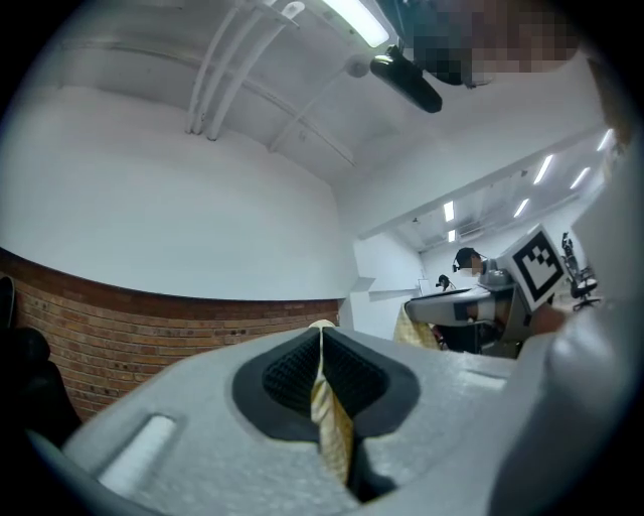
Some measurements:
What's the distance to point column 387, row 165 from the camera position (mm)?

1605 mm

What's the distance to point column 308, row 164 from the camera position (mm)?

1835 mm

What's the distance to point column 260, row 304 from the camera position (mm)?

1116 mm

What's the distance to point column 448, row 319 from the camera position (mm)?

124 mm

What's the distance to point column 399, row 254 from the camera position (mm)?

3816 mm

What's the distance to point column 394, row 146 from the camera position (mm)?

1548 mm

